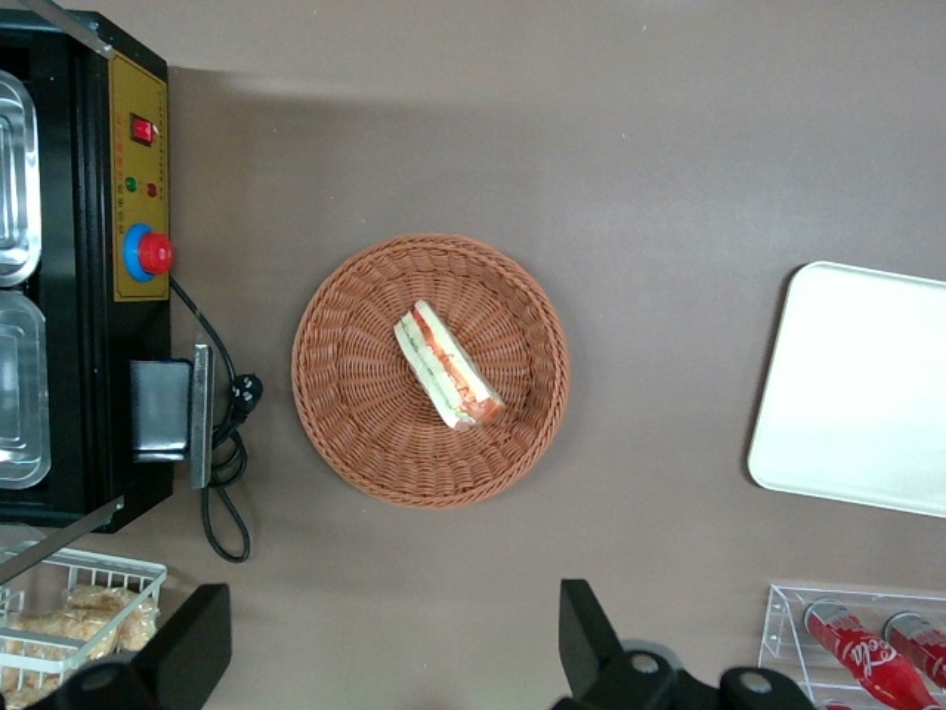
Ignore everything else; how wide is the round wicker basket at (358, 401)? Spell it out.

twenty-nine centimetres

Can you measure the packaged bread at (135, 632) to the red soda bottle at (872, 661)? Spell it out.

seventy-nine centimetres

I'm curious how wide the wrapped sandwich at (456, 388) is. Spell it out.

five centimetres

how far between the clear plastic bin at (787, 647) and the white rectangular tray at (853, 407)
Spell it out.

thirty centimetres

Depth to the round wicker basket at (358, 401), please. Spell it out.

sixty-five centimetres

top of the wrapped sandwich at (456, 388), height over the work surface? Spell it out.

thirteen centimetres

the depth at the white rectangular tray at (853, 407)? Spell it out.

sixty-five centimetres

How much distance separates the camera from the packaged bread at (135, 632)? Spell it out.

sixty-four centimetres

